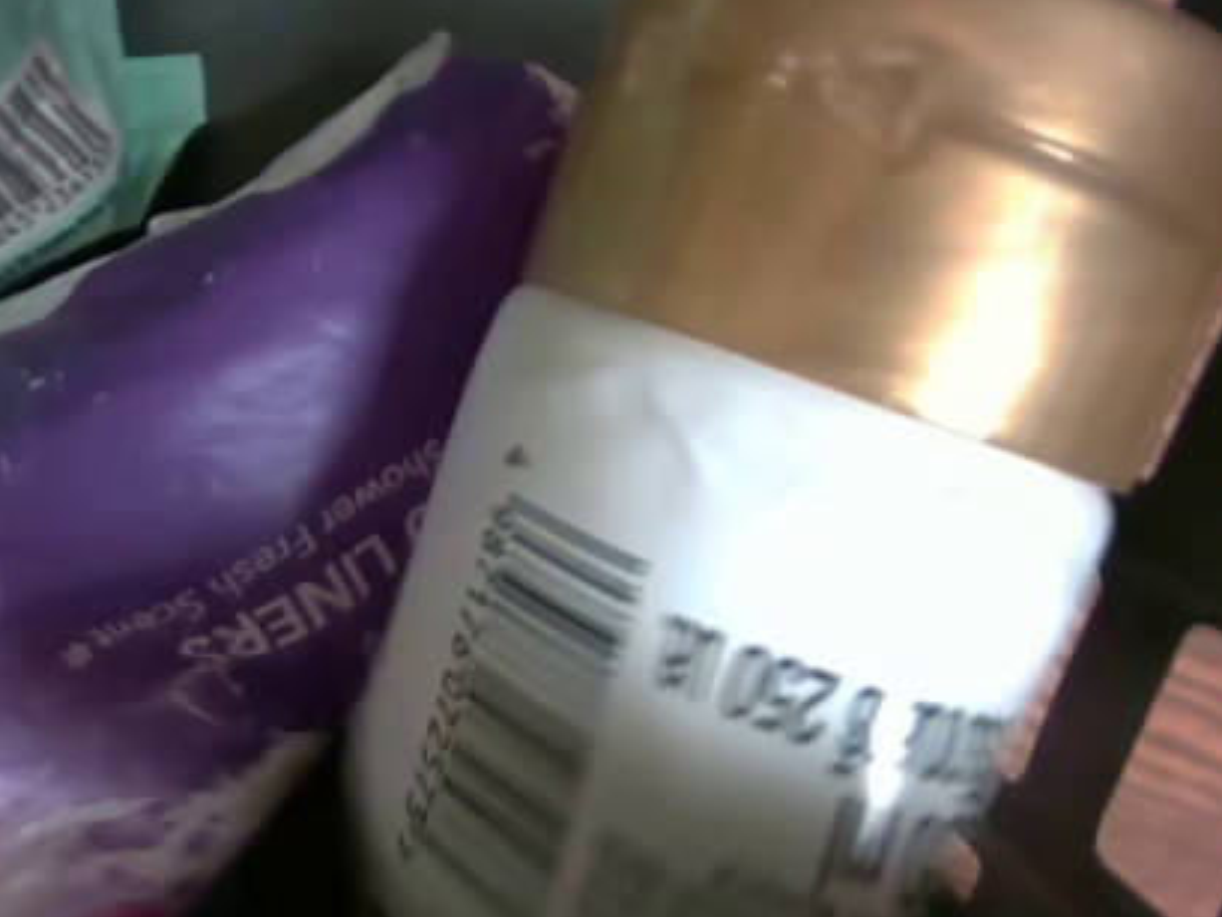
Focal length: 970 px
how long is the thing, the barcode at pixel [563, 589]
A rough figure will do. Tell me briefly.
1 inch.

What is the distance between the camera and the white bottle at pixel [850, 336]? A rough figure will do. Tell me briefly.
Depth: 2 inches.

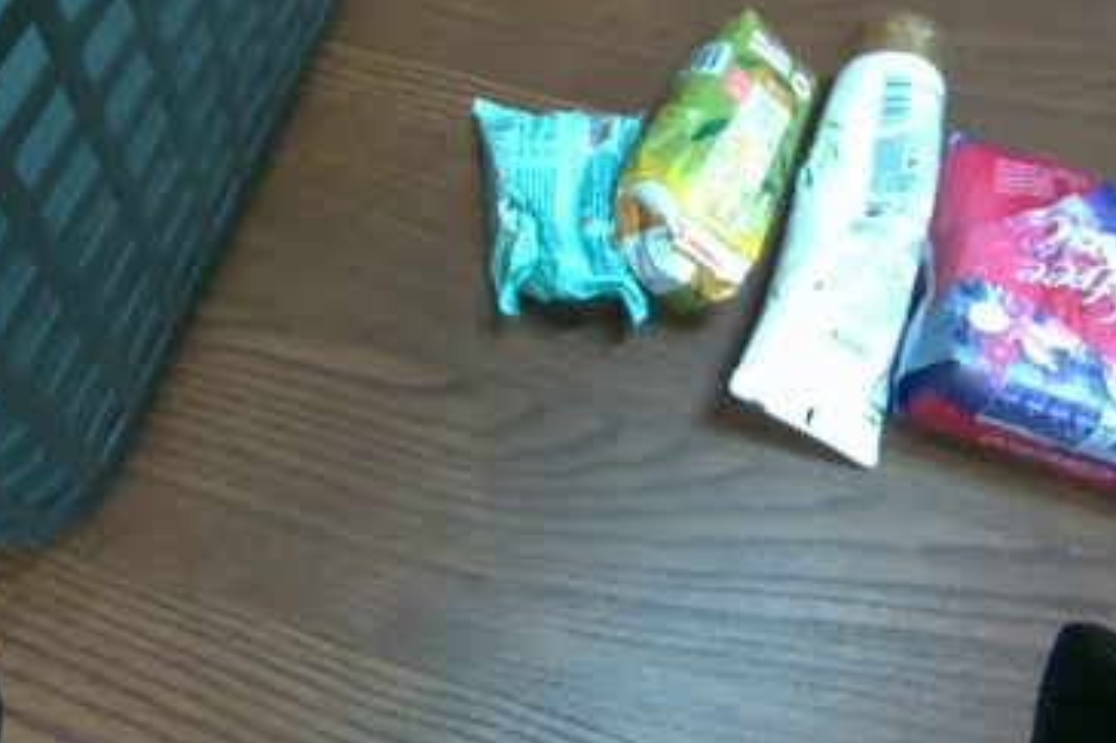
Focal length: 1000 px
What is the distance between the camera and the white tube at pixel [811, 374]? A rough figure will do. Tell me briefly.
Depth: 16 inches.

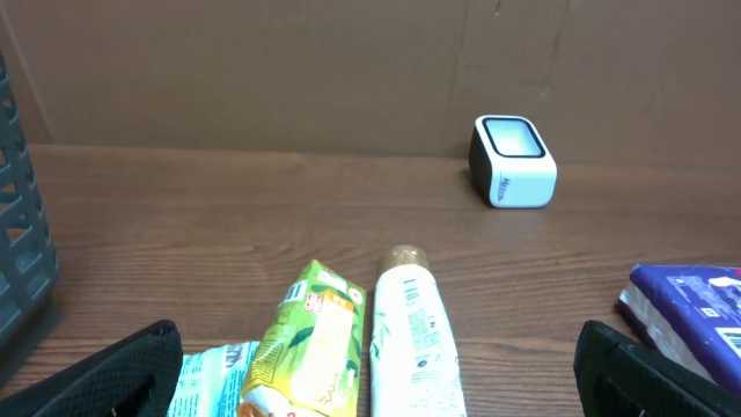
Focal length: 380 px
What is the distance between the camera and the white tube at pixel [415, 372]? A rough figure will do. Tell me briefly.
Depth: 9 inches.

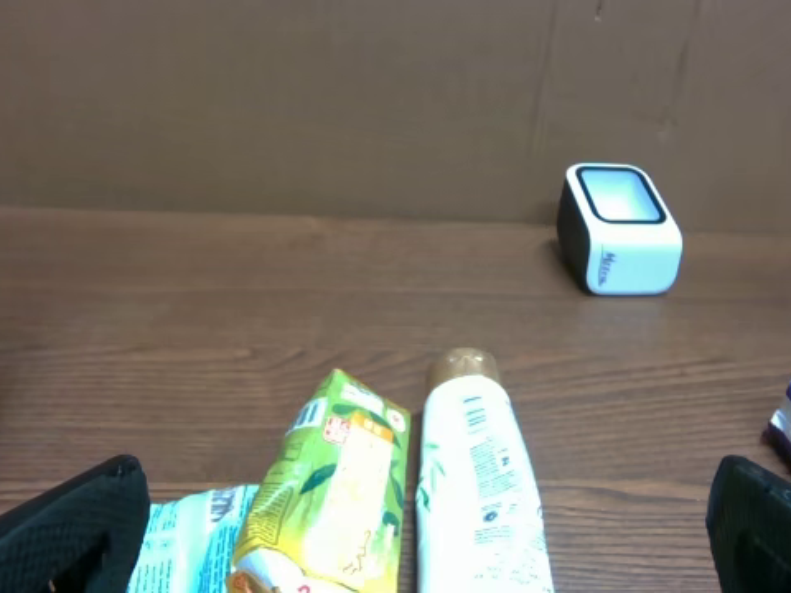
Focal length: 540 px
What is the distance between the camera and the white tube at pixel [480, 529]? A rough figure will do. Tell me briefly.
Depth: 9 inches.

